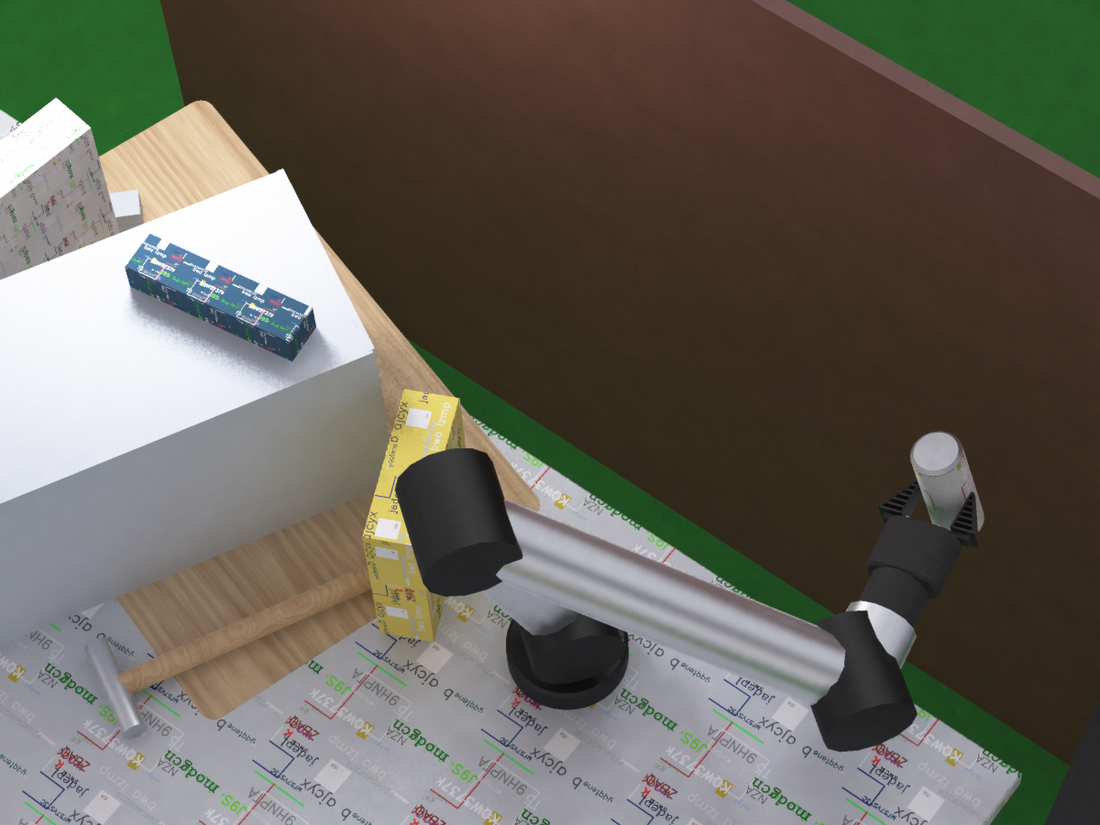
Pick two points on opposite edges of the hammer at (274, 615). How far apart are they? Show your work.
Real size ≈ 29.8 cm
Opposite edges: (104, 693), (367, 574)
Size in pixels = √((367 − 104)² + (693 − 574)²) = 289 px
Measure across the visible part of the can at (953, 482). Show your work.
Real size ≈ 5.1 cm
Opposite edges: (922, 493), (971, 476)
Size in pixels = √((971 − 922)² + (493 − 476)²) = 52 px
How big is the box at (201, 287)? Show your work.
Real size ≈ 20.0 cm
Opposite edges: (133, 256), (308, 337)
Size in pixels = √((308 − 133)² + (337 − 256)²) = 193 px
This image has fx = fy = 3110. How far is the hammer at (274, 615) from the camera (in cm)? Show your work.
Distance = focal length × real size / size in pixels = 3110 × 29.8 / 289 = 320.7 cm
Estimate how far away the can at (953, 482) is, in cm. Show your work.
Distance = focal length × real size / size in pixels = 3110 × 5.1 / 52 = 305.0 cm
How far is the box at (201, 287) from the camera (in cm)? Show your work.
Distance = focal length × real size / size in pixels = 3110 × 20.0 / 193 = 322.3 cm
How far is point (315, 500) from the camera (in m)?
3.29
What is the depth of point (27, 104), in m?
4.51
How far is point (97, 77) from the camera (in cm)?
453.3
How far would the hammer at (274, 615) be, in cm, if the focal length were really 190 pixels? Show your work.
Distance = focal length × real size / size in pixels = 190 × 29.8 / 289 = 19.6 cm
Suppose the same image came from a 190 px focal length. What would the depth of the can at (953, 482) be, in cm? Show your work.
Distance = focal length × real size / size in pixels = 190 × 5.1 / 52 = 18.6 cm
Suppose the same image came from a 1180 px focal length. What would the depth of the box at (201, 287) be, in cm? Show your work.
Distance = focal length × real size / size in pixels = 1180 × 20.0 / 193 = 122.3 cm
